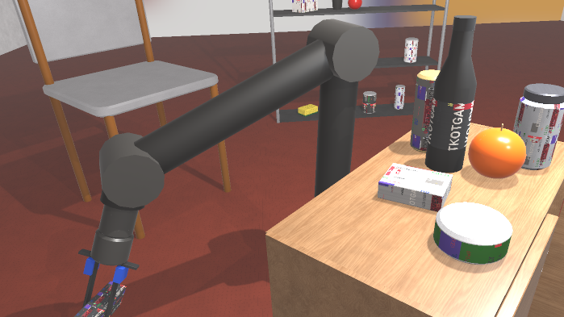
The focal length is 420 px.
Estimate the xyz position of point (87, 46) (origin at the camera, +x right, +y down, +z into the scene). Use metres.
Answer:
(-0.675, -0.390, 1.514)

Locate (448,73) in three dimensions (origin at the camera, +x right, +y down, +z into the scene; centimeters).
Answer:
(24.1, -12.3, 59.1)

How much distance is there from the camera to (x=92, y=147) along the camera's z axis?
2.125 metres

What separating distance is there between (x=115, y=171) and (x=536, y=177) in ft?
2.303

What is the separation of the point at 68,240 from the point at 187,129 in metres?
0.890

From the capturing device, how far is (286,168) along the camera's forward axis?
1811 mm

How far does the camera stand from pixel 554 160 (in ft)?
2.180

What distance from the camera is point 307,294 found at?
1.696 ft

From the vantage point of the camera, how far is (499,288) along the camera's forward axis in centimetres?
41.9

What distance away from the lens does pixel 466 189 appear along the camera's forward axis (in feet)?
1.959

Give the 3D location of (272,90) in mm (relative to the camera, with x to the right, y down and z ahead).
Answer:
(-17, -130, 810)

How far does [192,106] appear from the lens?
8.609ft

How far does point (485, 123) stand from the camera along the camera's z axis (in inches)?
84.74

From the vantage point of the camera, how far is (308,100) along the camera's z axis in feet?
8.596
